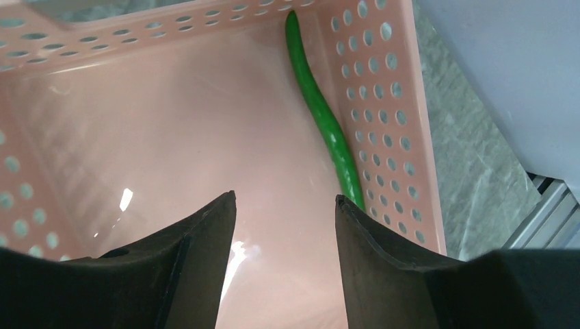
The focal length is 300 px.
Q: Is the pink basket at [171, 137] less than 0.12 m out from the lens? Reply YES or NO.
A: NO
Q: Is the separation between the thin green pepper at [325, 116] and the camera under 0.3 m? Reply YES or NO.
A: YES
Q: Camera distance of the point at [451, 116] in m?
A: 0.260 m
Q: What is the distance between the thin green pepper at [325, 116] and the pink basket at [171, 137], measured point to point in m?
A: 0.103 m
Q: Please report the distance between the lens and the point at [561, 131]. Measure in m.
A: 0.261 m
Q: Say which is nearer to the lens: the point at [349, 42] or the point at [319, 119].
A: the point at [349, 42]
